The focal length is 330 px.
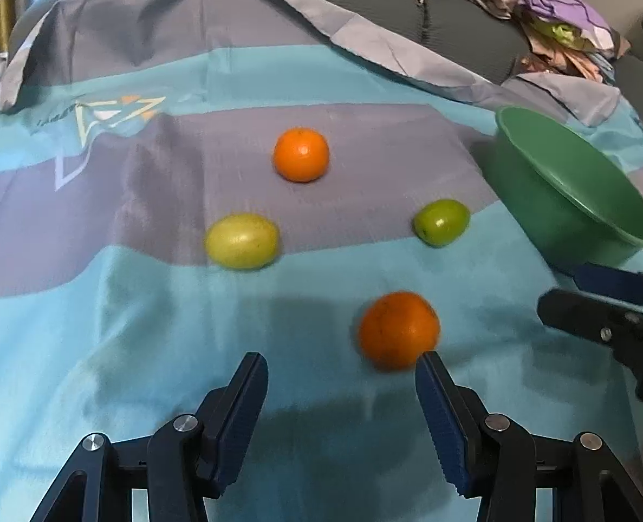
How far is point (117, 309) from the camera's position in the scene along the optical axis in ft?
0.484

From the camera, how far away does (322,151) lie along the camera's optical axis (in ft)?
0.825

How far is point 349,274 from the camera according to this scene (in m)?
0.215

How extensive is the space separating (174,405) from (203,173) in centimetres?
18.9

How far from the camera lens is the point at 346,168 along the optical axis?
0.285m

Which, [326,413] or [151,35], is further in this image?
[151,35]

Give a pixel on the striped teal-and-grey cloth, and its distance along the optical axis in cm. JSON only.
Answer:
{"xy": [76, 334], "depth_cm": 13.9}

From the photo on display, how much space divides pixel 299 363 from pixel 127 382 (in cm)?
8.9

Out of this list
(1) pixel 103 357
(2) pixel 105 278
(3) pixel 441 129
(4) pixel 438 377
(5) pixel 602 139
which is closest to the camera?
(4) pixel 438 377

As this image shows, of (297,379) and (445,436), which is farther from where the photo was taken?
(297,379)

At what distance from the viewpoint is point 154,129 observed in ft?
0.818

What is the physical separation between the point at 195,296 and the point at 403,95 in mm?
400

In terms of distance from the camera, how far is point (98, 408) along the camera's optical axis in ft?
0.363

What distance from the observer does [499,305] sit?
20.1cm

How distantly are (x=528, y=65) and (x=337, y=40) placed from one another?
0.409m

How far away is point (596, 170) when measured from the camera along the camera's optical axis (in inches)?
11.48

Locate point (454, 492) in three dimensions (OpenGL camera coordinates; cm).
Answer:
(6.1, -10.9, -12.1)

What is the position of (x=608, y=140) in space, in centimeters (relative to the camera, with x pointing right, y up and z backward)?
(61.2, 27.2, -48.8)
